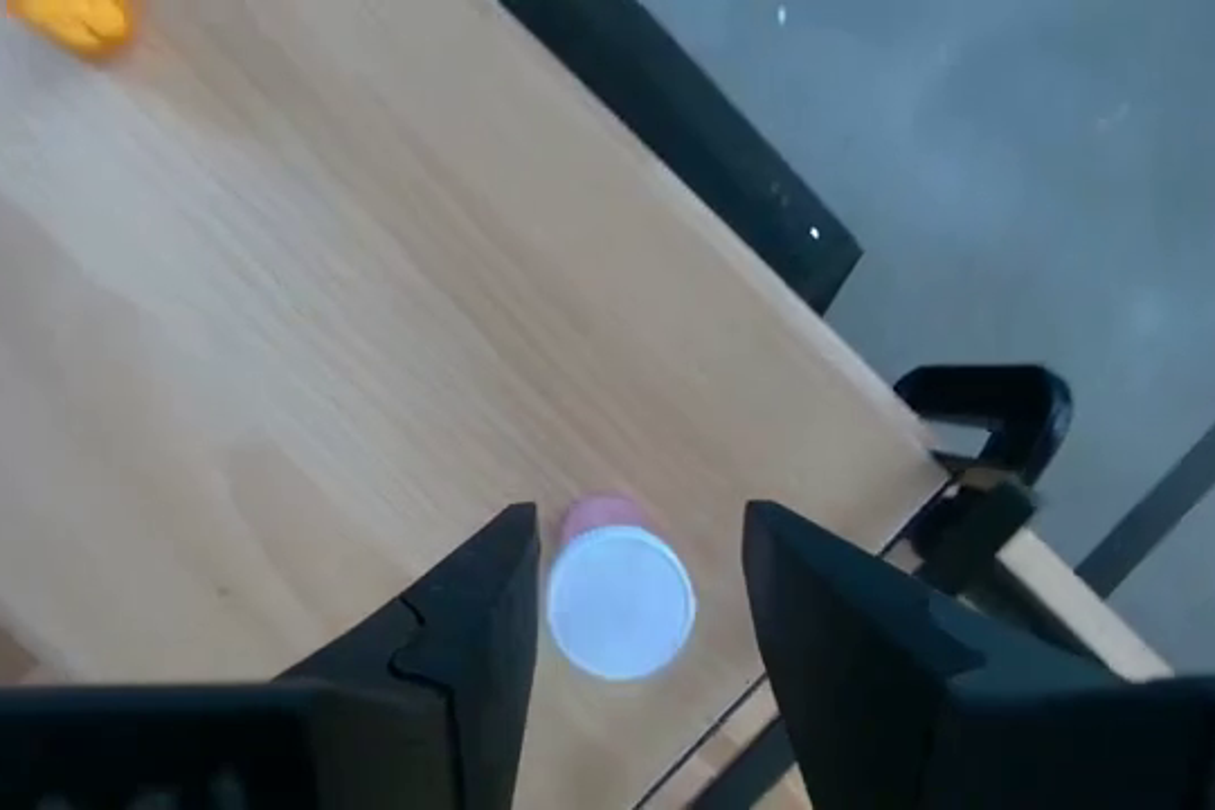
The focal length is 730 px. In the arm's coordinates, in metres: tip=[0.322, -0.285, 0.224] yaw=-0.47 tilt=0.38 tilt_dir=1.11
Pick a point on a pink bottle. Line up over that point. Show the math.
Pink bottle: pixel (617, 597)
Where the gripper would land: (625, 484)
Offset right in the picture ≈ -0.004 m
Offset up in the picture ≈ -0.014 m
Picture right, in the arm's axes = (cos(yaw), sin(yaw)) = (cos(-0.47), sin(-0.47)) = (0.892, -0.453)
Picture up, in the arm's axes = (-sin(yaw), cos(yaw)) = (0.453, 0.892)
Move = offset right × picture right + offset up × picture up = -0.004 × (0.892, -0.453) + (-0.014) × (0.453, 0.892) = (-0.010, -0.011) m
New position = tip + move = (0.322, -0.285) + (-0.010, -0.011) = (0.312, -0.296) m
Distance to move = √((-0.010)² + (-0.011)²) = 0.015 m
Lined up already (within 0.02 m)? 0.015 < 0.02, so yes
